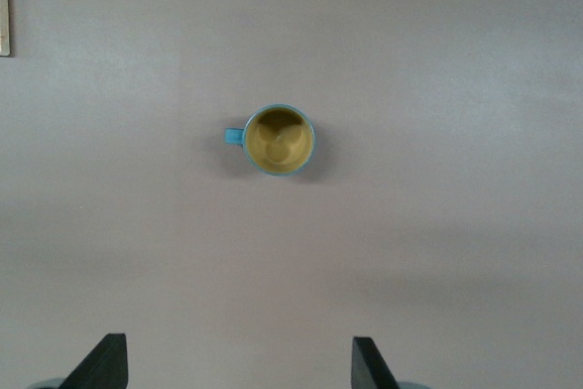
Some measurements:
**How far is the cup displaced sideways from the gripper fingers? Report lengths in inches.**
right by 1 inch

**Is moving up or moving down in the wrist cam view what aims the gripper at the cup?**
up

